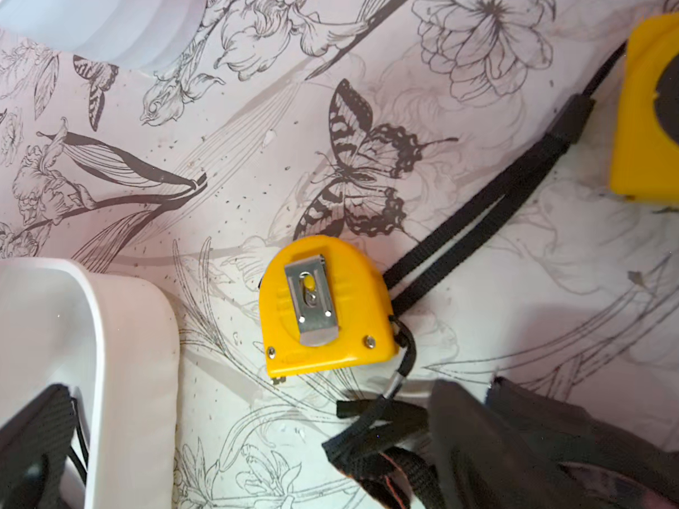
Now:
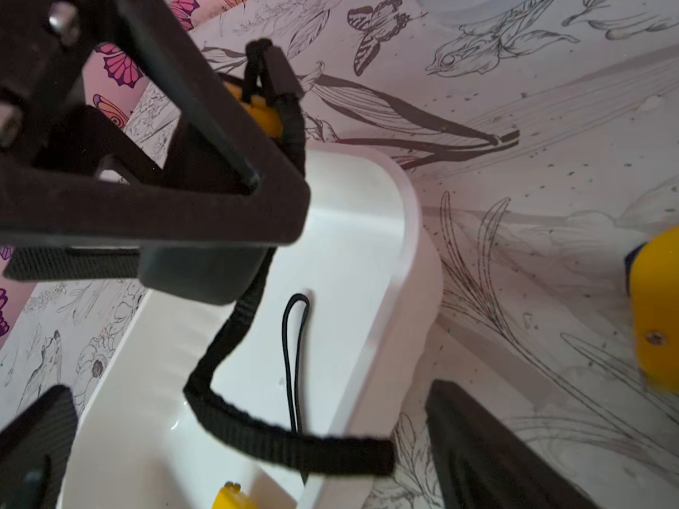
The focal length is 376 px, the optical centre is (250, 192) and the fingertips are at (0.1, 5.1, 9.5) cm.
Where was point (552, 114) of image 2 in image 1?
[221, 154]
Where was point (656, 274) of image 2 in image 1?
[268, 301]
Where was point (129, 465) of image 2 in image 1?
out of view
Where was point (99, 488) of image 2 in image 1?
out of view
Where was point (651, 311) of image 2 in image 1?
[268, 331]
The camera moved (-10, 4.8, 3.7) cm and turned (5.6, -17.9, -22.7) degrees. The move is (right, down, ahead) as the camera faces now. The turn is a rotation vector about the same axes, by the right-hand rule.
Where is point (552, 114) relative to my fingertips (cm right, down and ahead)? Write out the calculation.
Same point in image 1: (221, 154)
Lens distortion: small
With the camera's turn undone = (221, 154) rotated by (-5.6, 17.9, 22.7) degrees = (347, 205)
Shift in x = 347 − 552 = -205 px
Pixels from centre = 347 − 250 = 97 px
Depth = (focal length × move right − pixels from centre × move ahead) ÷ shift = (376 × (-10) − 97 × 3.7) ÷ (-205) = (-3760 − 358.9) ÷ (-205) = -4118.9 ÷ (-205) = 20.1 cm
Right of the camera ≈ 16.2 cm
Down from the camera ≈ -3.9 cm
From the fingertips = (right, down, depth) − fingertips = (16.2, -3.9, 20.1) − (0.1, 5.1, 9.5) = (16.1, -9.0, 10.6) cm
Is that point where the fingertips would close? no
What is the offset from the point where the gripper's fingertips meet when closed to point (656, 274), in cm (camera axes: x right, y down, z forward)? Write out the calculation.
Same point in image 1: (268, 301)
Lens distortion: small
With the camera's turn undone = (268, 301) rotated by (-5.6, 17.9, 22.7) degrees = (335, 370)
Shift in x = 335 − 656 = -321 px
Pixels from centre = 335 − 250 = 85 px
Depth = (focal length × move right − pixels from centre × move ahead) ÷ shift = (376 × (-10) − 85 × 3.7) ÷ (-321) = (-3760 − 314.5) ÷ (-321) = -4074.5 ÷ (-321) = 12.7 cm
Right of the camera ≈ 13.8 cm
Down from the camera ≈ 2.6 cm
From the fingertips = (right, down, depth) − fingertips = (13.8, 2.6, 12.7) − (0.1, 5.1, 9.5) = (13.7, -2.5, 3.2) cm
Is that point where the fingertips would close? no
